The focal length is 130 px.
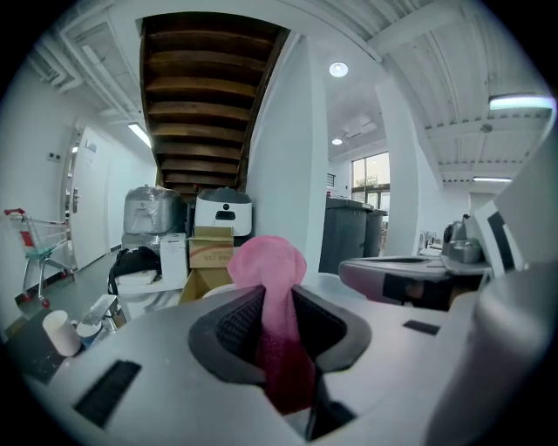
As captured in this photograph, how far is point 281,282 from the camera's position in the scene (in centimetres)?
9.6

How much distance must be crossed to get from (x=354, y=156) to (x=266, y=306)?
8.066m

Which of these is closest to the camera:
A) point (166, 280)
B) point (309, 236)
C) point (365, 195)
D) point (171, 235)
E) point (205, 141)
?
point (309, 236)

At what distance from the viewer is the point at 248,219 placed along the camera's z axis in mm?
1198

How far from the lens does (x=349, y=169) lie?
6.345 metres

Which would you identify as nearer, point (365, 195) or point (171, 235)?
point (171, 235)

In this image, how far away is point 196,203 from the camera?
1.065 meters

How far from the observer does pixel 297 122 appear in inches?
25.78

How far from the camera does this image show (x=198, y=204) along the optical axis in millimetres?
1037

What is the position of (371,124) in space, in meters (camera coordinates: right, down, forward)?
(3.911, -4.097, 4.011)

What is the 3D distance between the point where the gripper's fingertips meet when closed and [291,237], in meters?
0.597

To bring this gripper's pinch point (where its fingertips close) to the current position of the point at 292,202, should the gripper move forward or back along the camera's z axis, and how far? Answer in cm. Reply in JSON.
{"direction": "forward", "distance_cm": 59.4}

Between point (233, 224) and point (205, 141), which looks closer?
point (233, 224)

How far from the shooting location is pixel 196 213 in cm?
104.6

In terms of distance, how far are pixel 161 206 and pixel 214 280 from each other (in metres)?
0.810

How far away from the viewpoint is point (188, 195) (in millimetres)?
1992

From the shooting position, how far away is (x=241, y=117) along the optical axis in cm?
120.4

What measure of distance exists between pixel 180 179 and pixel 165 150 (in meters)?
0.540

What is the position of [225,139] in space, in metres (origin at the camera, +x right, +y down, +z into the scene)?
(-0.655, -1.026, 1.413)

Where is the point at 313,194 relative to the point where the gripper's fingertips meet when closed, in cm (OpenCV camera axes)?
(14.9, -17.5, 45.5)

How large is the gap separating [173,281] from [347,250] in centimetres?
121.8

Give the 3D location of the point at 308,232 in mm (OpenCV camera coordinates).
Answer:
(134, 45, 573)

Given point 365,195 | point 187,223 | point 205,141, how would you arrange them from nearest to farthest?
point 205,141 < point 187,223 < point 365,195

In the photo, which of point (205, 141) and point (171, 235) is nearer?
point (171, 235)

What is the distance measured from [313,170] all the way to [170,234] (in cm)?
114.3

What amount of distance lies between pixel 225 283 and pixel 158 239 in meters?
0.713

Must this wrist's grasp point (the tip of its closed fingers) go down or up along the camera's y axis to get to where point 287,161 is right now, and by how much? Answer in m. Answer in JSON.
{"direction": "up", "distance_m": 0.432}
